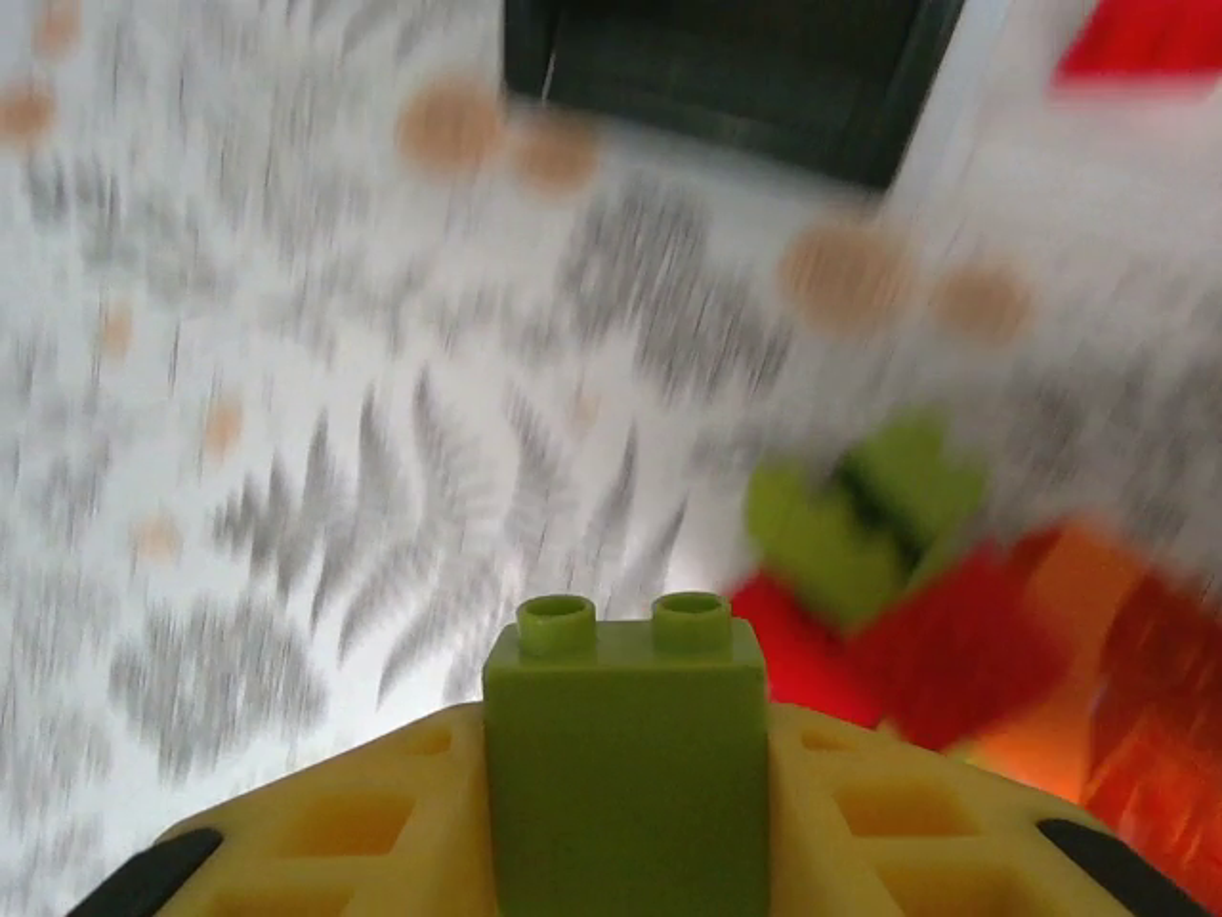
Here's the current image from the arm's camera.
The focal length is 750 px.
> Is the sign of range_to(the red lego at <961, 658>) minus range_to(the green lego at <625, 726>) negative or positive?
positive
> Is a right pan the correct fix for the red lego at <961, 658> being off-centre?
yes
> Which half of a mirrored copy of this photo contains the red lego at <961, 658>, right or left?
left
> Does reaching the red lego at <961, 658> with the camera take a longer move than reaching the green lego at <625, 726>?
yes
